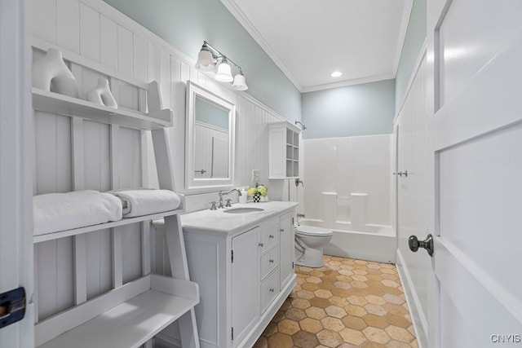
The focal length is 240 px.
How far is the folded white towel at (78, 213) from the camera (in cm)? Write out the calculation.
Endpoints: (33, 217), (121, 201)
Real size: about 29.4 cm
Size in pixels = sqrt((121 - 33)^2 + (217 - 201)^2) = 89 px
Depth = focal length * real size / size in pixels = 240 * 29.4 / 89 = 79.3 cm
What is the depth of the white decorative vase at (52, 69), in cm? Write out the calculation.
Endpoints: (56, 48), (56, 93)
Real size: about 16.5 cm
Size in pixels = 93 - 48 = 45 px
Depth = focal length * real size / size in pixels = 240 * 16.5 / 45 = 88.0 cm
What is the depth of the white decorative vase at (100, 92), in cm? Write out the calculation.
Endpoints: (86, 98), (115, 98)
Real size: about 12.4 cm
Size in pixels = 115 - 86 = 29 px
Depth = focal length * real size / size in pixels = 240 * 12.4 / 29 = 102.6 cm
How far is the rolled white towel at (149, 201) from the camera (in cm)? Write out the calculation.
Endpoints: (108, 192), (181, 205)
Real size: about 31.7 cm
Size in pixels = sqrt((181 - 108)^2 + (205 - 192)^2) = 74 px
Depth = focal length * real size / size in pixels = 240 * 31.7 / 74 = 102.8 cm
